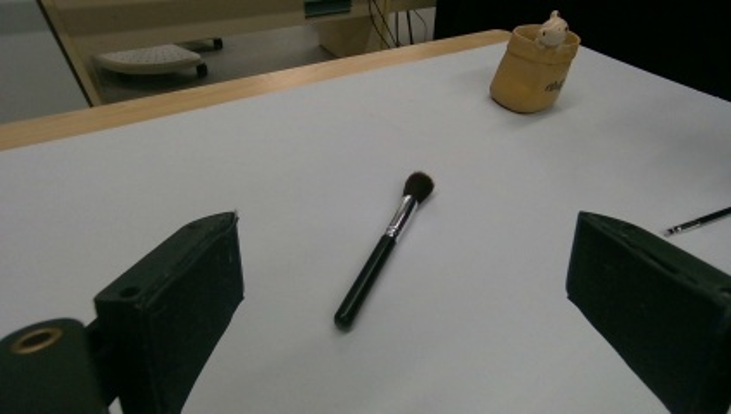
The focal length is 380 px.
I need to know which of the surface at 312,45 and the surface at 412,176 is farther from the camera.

the surface at 312,45

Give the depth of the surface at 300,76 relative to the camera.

518mm

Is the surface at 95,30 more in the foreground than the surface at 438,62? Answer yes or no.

no

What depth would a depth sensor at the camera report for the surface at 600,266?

83mm

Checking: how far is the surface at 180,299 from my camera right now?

67mm

